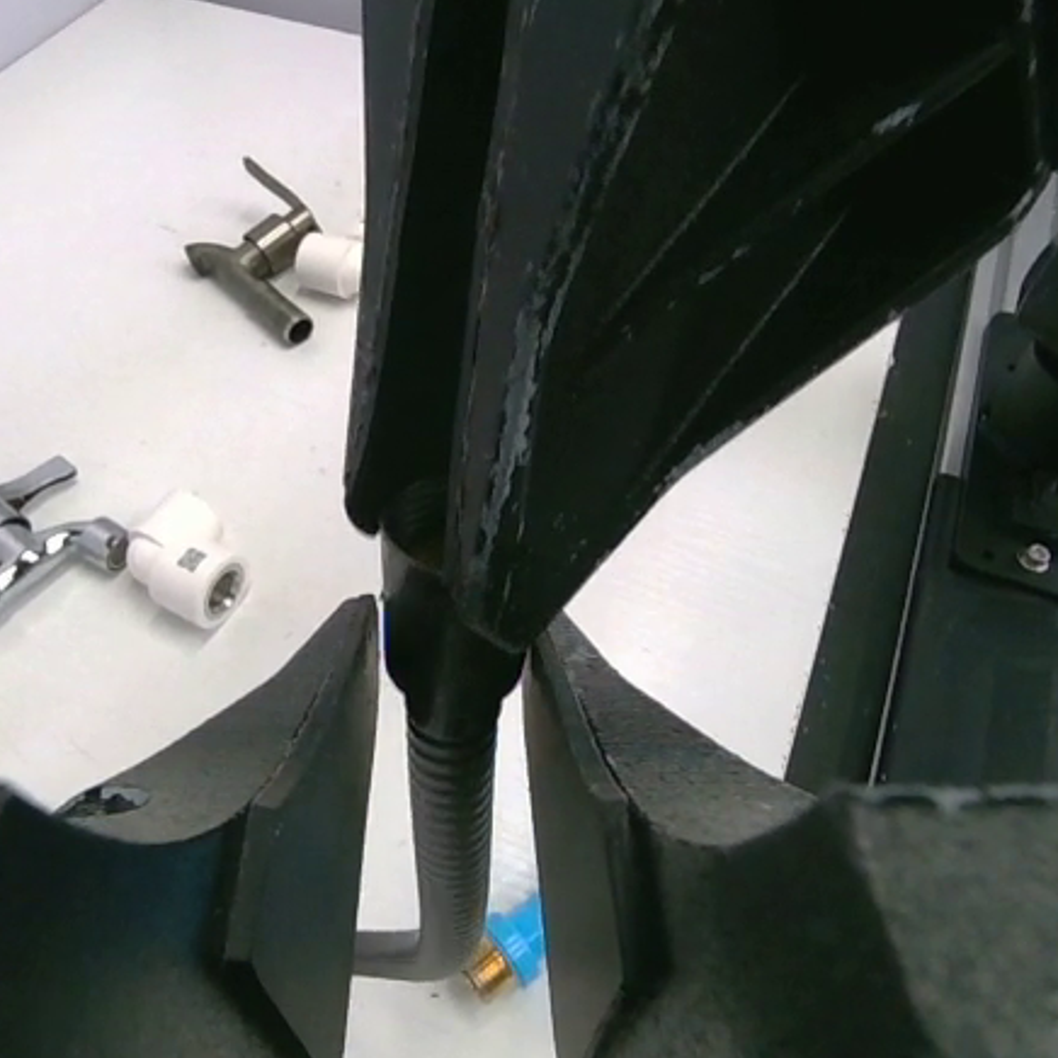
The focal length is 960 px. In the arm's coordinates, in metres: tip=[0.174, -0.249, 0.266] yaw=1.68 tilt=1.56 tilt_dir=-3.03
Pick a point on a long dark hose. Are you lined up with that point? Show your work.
Long dark hose: at (450, 772)
Where the gripper would land if lowered vertically: (448, 619)
Gap right in the image ≈ 0.000 m
Gap up in the image ≈ -0.023 m
Image right, in the arm's axes = (cos(yaw), sin(yaw)) = (cos(1.68), sin(1.68)) = (-0.109, 0.994)
Image up, in the arm's axes = (-sin(yaw), cos(yaw)) = (-0.994, -0.109)
Move = gap right × image right + gap up × image up = 0.000 × (-0.109, 0.994) + (-0.023) × (-0.994, -0.109) = (0.023, 0.003) m
Goal = tip + move = (0.174, -0.249) + (0.023, 0.003) = (0.197, -0.246) m
Length of the move = √(0.023² + 0.003²) = 0.023 m
Lined up (within 0.02 m)? 0.023 ≥ 0.02, so no
